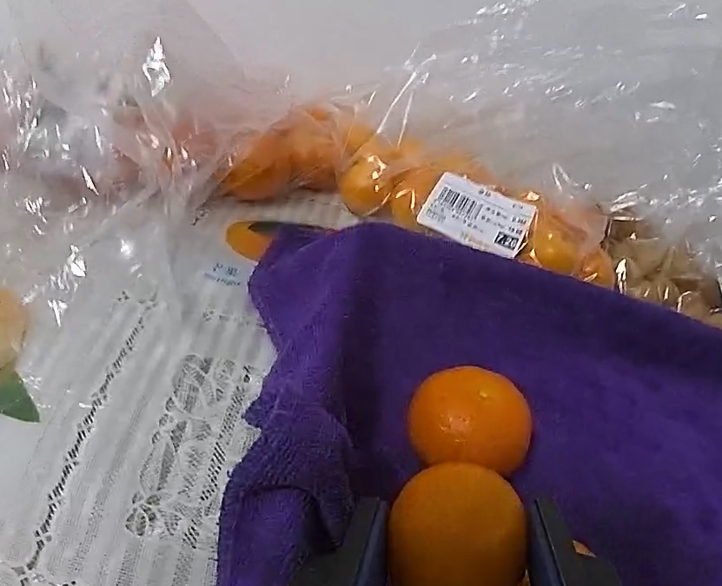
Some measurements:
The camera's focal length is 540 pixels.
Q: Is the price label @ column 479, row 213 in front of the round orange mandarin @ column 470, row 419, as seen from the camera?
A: no
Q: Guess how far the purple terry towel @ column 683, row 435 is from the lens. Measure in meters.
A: 0.210 m.
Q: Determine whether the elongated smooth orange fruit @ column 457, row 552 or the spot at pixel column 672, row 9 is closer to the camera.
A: The elongated smooth orange fruit @ column 457, row 552 is nearer.
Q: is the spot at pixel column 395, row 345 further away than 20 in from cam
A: no
